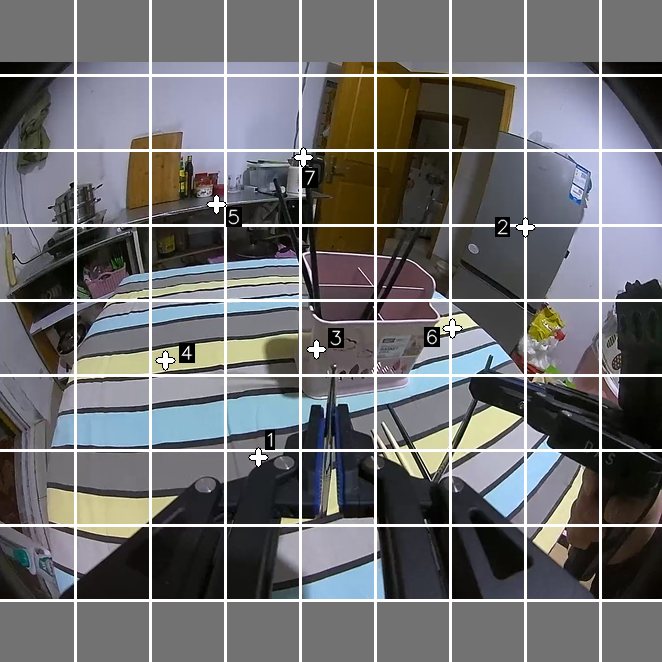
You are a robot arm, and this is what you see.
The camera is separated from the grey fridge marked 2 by 78.5 cm.
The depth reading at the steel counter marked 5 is 97.5 cm.
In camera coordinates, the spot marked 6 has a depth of 44.3 cm.
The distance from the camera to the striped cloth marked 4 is 29.0 cm.
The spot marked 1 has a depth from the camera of 22.7 cm.
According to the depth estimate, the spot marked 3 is 25.2 cm from the camera.
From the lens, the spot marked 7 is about 111.0 cm away.
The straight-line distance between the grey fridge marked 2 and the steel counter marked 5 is 142.9 cm.
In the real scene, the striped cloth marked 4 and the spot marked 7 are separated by 133.5 cm, point to point.
